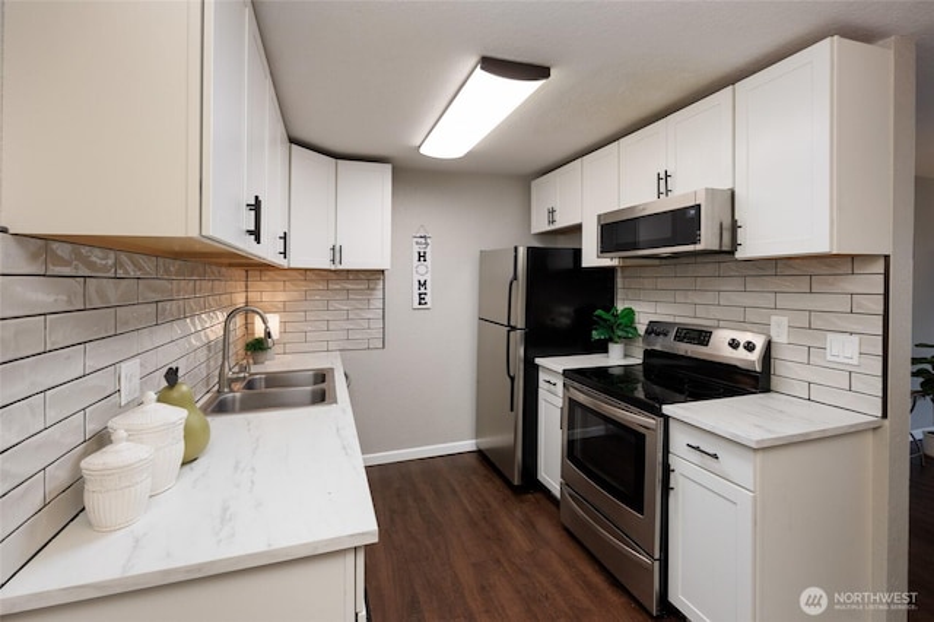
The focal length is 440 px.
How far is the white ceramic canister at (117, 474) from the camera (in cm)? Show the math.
Endpoints: (117, 429), (117, 530)
Physical size ≈ 21.3 cm
Apparent size = 530 - 429 = 101 px
Depth = focal length * physical size / apparent size = 440 * 21.3 / 101 = 92.8 cm
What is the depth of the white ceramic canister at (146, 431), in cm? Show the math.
Endpoints: (123, 412), (172, 486)
Physical size ≈ 22.0 cm
Apparent size = sqrt((172 - 123)^2 + (486 - 412)^2) = 89 px
Depth = focal length * physical size / apparent size = 440 * 22.0 / 89 = 108.8 cm
